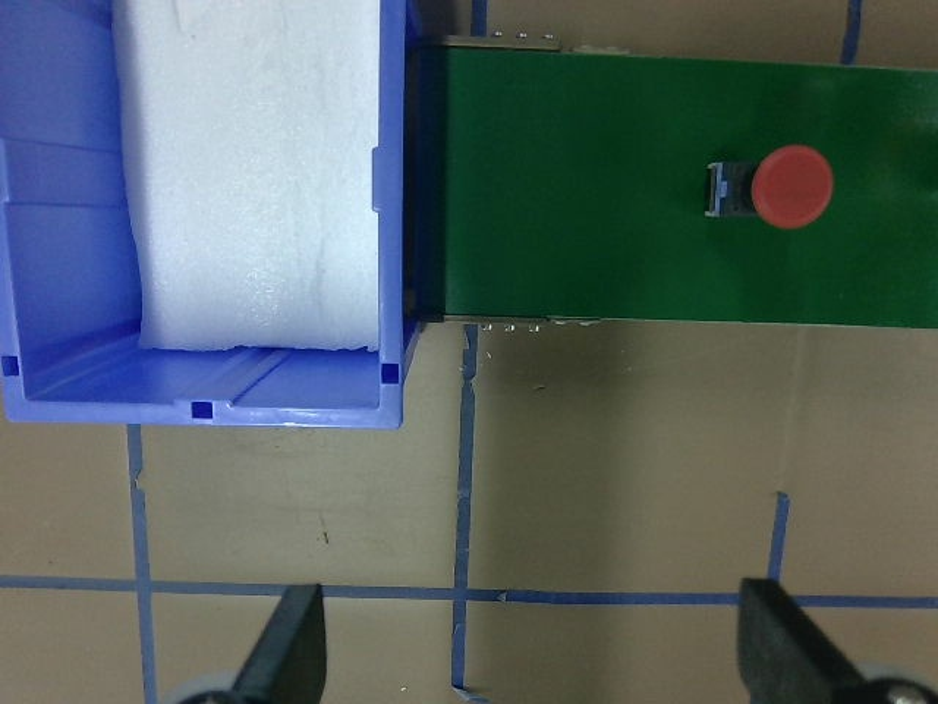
hand-frame displacement to the blue bin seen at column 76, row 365 (cm; use signs: + is right and up and forward) = (-23.7, +2.6, +22.5)
the red cap left/right of gripper = right
the red cap offset from the jaw tips along pointing direction (cm) = 18.6
